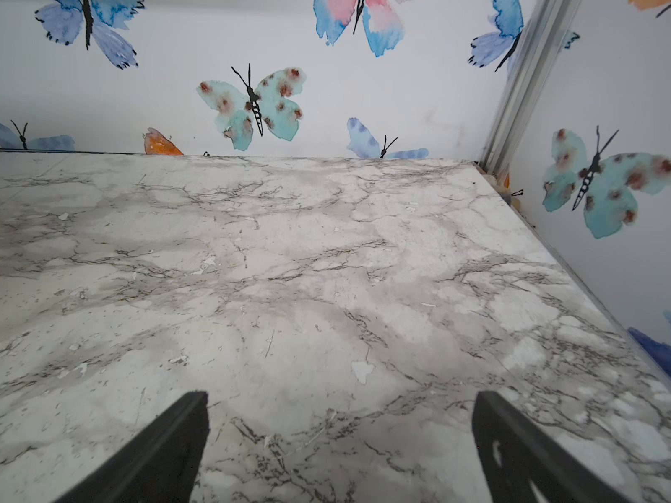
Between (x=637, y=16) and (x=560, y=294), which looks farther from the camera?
(x=637, y=16)

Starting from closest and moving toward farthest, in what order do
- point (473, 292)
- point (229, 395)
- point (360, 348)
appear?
1. point (229, 395)
2. point (360, 348)
3. point (473, 292)

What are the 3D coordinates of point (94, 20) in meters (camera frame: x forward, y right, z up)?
(0.346, -0.300, 0.268)

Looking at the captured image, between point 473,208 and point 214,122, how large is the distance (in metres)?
0.384

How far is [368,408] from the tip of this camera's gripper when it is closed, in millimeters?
97

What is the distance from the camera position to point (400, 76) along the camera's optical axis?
399 mm

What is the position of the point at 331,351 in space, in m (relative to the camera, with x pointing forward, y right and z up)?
(0.205, -0.003, -0.068)

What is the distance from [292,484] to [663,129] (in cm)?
41.5

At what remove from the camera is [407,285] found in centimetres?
25.6

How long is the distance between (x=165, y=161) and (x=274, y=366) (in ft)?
1.114

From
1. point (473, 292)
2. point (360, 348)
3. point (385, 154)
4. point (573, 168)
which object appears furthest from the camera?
point (385, 154)

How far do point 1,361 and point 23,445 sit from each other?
67 millimetres

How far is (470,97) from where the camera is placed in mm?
419

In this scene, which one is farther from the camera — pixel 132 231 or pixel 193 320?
pixel 132 231

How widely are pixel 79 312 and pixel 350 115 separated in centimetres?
38.4

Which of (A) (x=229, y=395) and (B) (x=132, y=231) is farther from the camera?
(B) (x=132, y=231)

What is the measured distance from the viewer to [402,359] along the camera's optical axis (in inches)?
8.04

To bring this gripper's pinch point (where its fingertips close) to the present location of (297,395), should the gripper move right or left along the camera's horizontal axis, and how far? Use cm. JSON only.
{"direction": "left", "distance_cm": 2.4}

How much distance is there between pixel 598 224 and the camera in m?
0.321

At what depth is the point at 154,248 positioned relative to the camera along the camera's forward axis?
269 millimetres

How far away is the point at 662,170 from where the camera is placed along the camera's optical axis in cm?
26.5

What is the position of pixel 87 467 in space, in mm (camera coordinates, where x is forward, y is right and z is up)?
(150, -133, -107)

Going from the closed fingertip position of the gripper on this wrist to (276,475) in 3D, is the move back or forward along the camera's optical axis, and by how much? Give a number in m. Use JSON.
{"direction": "forward", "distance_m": 0.057}

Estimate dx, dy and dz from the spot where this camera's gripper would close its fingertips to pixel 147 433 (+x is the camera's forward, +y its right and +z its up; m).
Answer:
(-0.024, -0.048, 0.007)

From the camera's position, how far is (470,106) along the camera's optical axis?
42.6 cm

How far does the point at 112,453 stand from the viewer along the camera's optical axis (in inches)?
6.09

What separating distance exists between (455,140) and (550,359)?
34.3 centimetres
